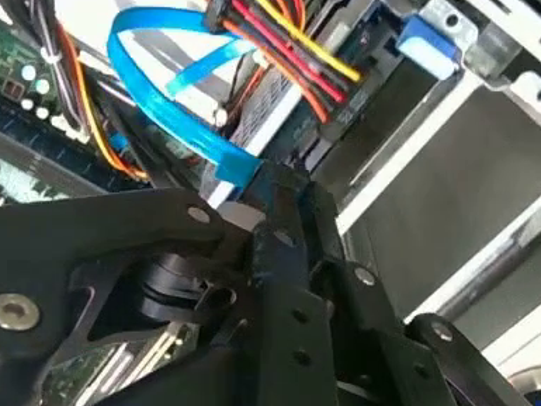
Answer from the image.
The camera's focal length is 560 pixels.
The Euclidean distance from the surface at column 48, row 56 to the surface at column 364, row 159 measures 15.1 cm.
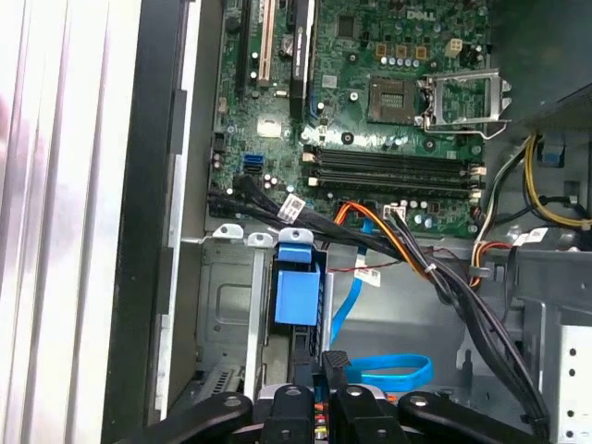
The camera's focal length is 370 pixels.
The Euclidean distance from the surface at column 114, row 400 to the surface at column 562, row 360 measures 21.6 cm.
